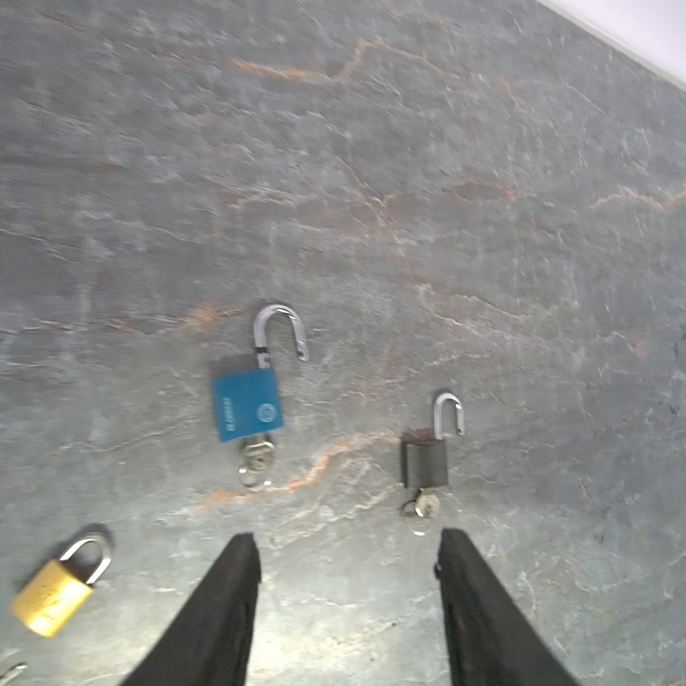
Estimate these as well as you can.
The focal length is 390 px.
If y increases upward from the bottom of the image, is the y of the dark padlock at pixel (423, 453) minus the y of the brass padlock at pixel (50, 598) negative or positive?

Positive.

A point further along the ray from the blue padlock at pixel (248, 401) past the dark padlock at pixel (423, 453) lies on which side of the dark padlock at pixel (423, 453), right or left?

Right.

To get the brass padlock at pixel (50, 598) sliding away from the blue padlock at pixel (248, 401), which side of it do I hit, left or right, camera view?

Right.

